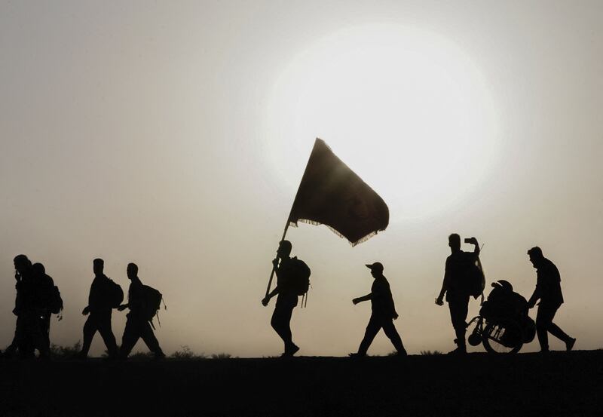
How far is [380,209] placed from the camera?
1658 centimetres

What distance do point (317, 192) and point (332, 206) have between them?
1.21 ft

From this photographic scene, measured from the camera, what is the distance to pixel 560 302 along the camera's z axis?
1554 centimetres

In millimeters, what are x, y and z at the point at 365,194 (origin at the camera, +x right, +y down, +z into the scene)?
(1202, -267, 16625)

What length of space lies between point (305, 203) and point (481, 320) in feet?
12.7

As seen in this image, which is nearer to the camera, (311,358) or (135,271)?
(311,358)

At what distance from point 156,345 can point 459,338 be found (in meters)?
5.82

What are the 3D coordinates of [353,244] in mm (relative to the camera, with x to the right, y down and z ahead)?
(974, 673, 16578)

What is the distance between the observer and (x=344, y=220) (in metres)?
16.6

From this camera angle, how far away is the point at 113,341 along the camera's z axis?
1723 cm

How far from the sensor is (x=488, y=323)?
1614 cm

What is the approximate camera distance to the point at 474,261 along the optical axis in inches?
615

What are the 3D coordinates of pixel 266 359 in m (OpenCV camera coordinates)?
(-0.56, 2.42, 14.32)

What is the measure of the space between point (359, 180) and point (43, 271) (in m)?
6.25

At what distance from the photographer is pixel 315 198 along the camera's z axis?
652 inches

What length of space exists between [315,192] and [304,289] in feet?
6.80

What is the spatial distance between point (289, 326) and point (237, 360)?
1.27 m

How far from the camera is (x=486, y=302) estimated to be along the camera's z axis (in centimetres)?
1627

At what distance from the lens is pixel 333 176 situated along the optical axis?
16703 millimetres
